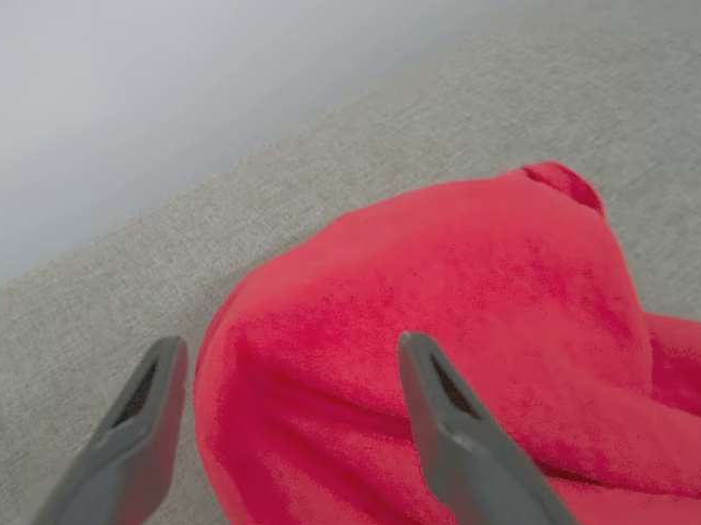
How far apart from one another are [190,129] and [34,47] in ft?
0.359

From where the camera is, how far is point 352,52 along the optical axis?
1.227 feet

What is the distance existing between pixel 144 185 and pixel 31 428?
19.7 cm

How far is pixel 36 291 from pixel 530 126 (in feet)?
0.883

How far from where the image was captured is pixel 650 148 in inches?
11.56

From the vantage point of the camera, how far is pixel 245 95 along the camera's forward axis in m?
0.350

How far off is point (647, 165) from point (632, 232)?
0.158 feet

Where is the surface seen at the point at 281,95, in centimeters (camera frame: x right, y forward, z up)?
(-4.8, 36.7, 11.4)

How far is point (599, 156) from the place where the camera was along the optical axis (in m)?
0.289

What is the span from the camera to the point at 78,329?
0.233 meters

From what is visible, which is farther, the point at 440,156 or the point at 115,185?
the point at 115,185

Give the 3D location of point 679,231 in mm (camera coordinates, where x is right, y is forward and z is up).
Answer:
(153, 263, 14)

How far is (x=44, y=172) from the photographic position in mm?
308

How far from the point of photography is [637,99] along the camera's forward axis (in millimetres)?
316

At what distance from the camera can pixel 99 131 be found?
0.307m

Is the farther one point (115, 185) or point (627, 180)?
point (115, 185)

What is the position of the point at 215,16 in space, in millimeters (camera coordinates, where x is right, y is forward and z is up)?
(-75, 293, 137)

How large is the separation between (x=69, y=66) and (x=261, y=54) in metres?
0.115

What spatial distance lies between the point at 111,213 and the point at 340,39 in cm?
19.7

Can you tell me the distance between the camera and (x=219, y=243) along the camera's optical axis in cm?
25.7
